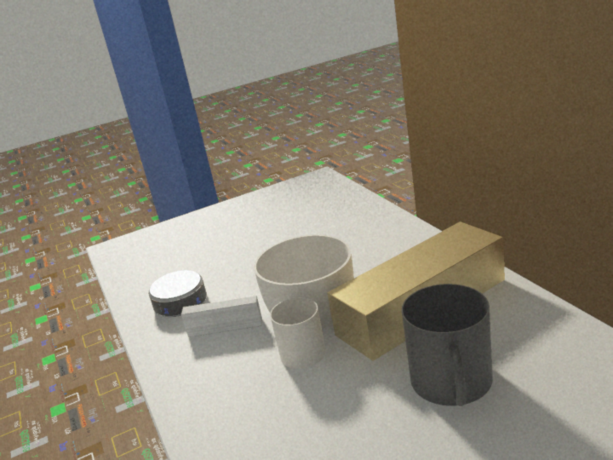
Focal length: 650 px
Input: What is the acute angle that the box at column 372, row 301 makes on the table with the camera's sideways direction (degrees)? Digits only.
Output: 35
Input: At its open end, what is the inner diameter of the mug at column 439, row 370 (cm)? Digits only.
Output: 9
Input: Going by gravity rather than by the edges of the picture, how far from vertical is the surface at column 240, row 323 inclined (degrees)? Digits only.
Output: 0
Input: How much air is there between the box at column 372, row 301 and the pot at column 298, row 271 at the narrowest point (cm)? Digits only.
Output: 1
